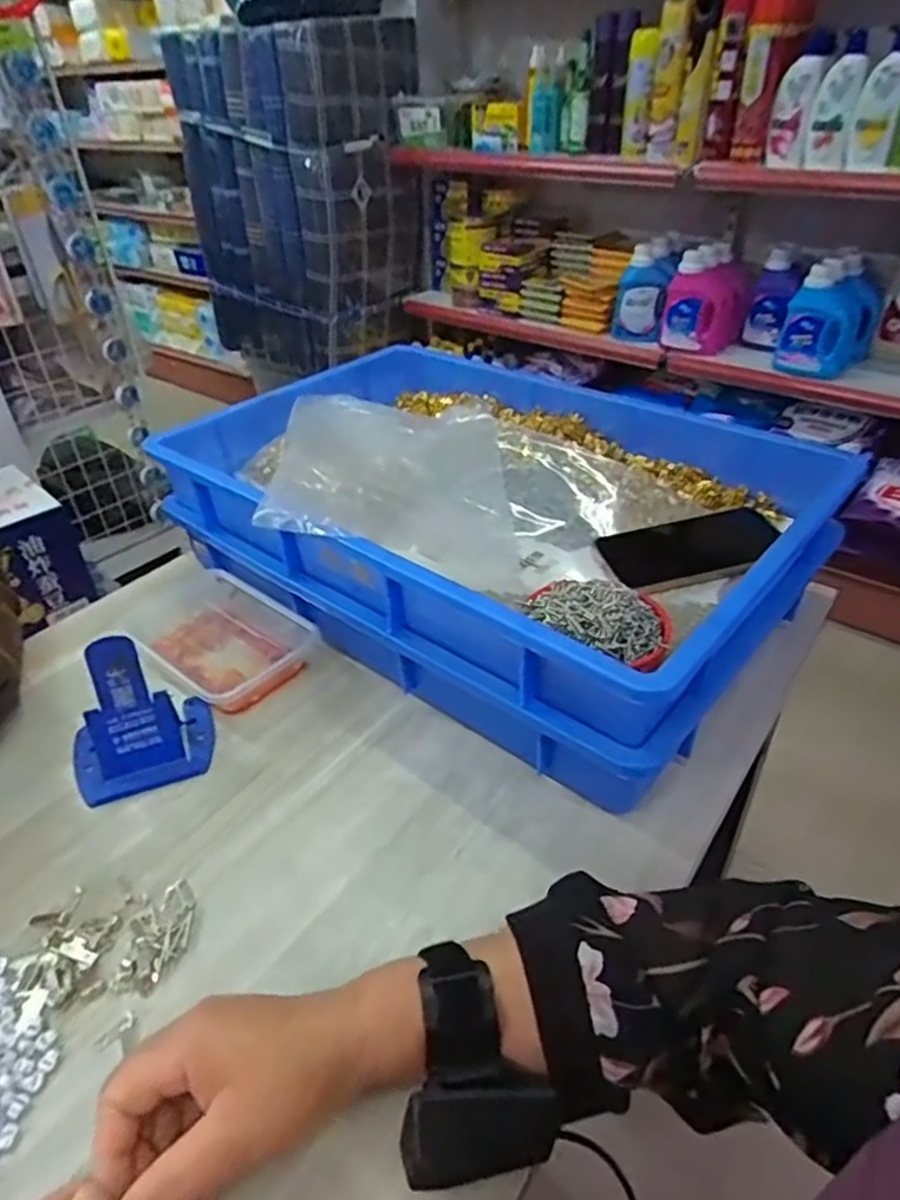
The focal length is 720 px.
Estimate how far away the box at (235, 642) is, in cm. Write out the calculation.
Endpoints: (148, 603), (284, 684)
True size ~ 14.4 cm
Apparent size = sqrt((284 - 148)**2 + (684 - 603)**2) = 158 px
Depth = focal length * true size / apparent size = 720 * 14.4 / 158 = 65.6 cm
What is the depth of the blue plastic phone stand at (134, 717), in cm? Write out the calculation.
Endpoints: (123, 635), (123, 799)
True size ~ 12.3 cm
Apparent size = 799 - 635 = 164 px
Depth = focal length * true size / apparent size = 720 * 12.3 / 164 = 54.0 cm
